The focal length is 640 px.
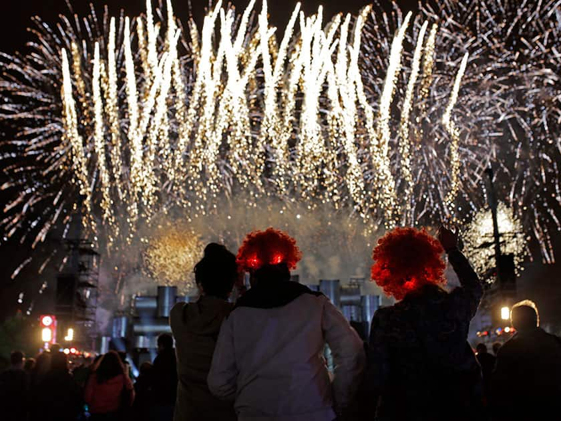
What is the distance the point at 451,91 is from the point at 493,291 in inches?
264

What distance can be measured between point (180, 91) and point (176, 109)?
813mm

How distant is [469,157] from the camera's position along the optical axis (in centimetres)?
1886

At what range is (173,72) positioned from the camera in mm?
19500

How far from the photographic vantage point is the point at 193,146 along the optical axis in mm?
22125

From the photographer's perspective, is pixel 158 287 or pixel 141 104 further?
pixel 158 287

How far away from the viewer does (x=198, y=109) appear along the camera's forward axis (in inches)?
803

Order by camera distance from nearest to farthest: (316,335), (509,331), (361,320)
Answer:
(316,335) < (509,331) < (361,320)

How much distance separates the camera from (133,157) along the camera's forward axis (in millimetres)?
21766

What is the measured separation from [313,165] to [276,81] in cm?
504

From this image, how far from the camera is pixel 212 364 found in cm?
341

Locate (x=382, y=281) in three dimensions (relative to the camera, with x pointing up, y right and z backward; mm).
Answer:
(-424, 612, -3832)

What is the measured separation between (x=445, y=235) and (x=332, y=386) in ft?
3.97

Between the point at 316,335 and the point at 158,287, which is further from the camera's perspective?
the point at 158,287

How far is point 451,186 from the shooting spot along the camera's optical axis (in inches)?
798

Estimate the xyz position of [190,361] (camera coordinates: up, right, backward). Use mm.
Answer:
(-889, -528, -3746)

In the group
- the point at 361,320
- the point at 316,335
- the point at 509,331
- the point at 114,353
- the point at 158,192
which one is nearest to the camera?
the point at 316,335

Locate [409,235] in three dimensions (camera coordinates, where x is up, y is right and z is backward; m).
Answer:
(-0.15, 0.77, -3.83)

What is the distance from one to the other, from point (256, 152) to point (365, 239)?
47.1ft

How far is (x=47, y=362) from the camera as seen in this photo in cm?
700

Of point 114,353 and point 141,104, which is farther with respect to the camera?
point 141,104

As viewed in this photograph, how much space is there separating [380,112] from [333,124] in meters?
1.92

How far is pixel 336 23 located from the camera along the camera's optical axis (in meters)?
17.7
